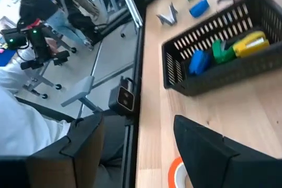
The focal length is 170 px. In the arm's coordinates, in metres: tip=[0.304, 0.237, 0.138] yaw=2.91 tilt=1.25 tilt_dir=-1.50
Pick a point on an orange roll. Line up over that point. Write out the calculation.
Orange roll: pixel (178, 172)
Going straight down, the gripper lands at: (224, 179)
Gap right in the picture ≈ -0.039 m
Gap up in the picture ≈ 0.010 m
Picture right, in the arm's axes = (cos(yaw), sin(yaw)) = (cos(2.91), sin(2.91)) = (-0.973, 0.230)
Picture up, in the arm's axes = (-sin(yaw), cos(yaw)) = (-0.230, -0.973)
Move = gap right · picture right + gap up · picture up = -0.039 · (-0.973, 0.230) + 0.010 · (-0.230, -0.973) = (0.036, -0.019) m
Goal = tip + move = (0.304, 0.237) + (0.036, -0.019) = (0.340, 0.218) m
Length of the move = √(0.036² + (-0.019)²) = 0.041 m
Lined up before moving (within 0.02 m)? 0.041 ≥ 0.02, so no
